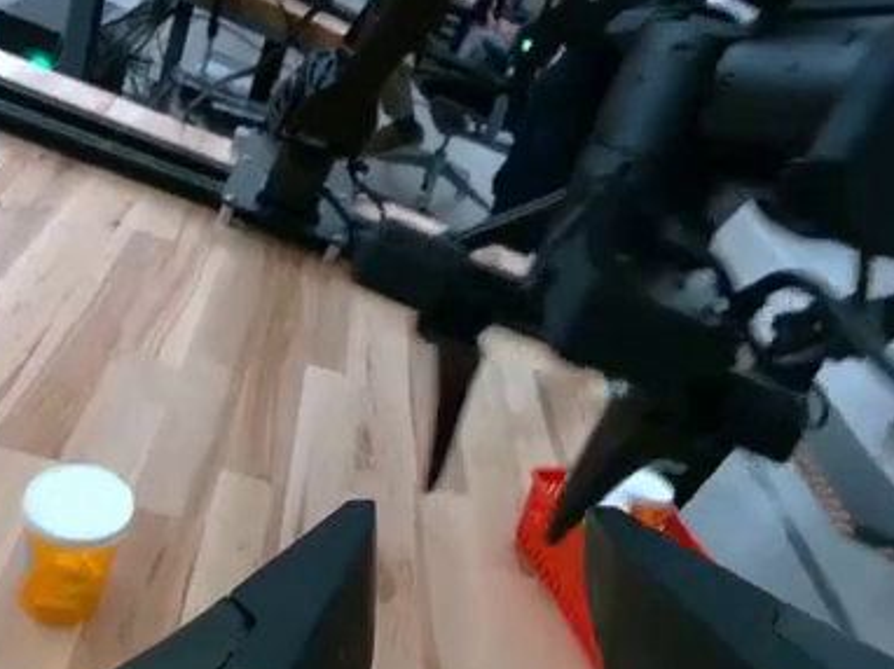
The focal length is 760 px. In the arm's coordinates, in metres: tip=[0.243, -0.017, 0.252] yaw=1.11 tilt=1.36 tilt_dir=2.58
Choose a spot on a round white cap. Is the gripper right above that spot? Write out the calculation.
Round white cap: pixel (76, 499)
Going straight down, the gripper lands: below the picture
Gap right in the picture ~ -0.097 m
Gap up in the picture ~ 0.175 m
Picture right, in the arm's axes = (cos(yaw), sin(yaw)) = (cos(1.11), sin(1.11)) = (0.445, 0.896)
Picture up, in the arm's axes = (-sin(yaw), cos(yaw)) = (-0.896, 0.445)
Move = gap right * picture right + gap up * picture up = -0.097 * (0.445, 0.896) + 0.175 * (-0.896, 0.445) = (-0.200, -0.009) m
Goal = tip + move = (0.243, -0.017) + (-0.200, -0.009) = (0.043, -0.026) m
Length of the move = sqrt((-0.200)**2 + (-0.009)**2) = 0.200 m
Lined up (within 0.02 m)? 0.200 >= 0.02, so no
